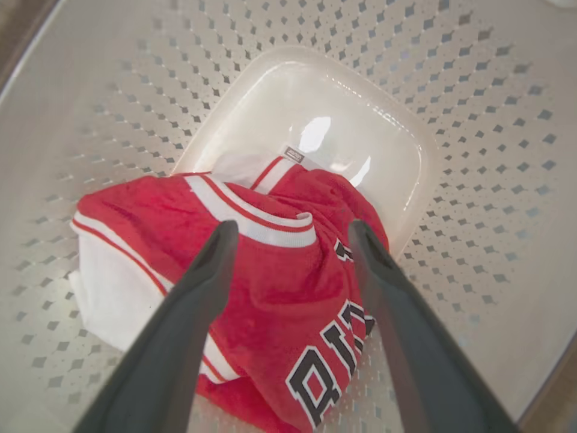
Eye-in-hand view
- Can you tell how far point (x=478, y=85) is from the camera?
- 6.2 inches
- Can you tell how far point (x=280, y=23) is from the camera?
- 8.1 inches
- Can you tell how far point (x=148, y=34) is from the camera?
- 6.3 inches
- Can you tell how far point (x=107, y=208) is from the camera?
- 6.8 inches
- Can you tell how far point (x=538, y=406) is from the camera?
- 3.5 inches
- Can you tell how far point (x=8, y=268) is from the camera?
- 6.1 inches
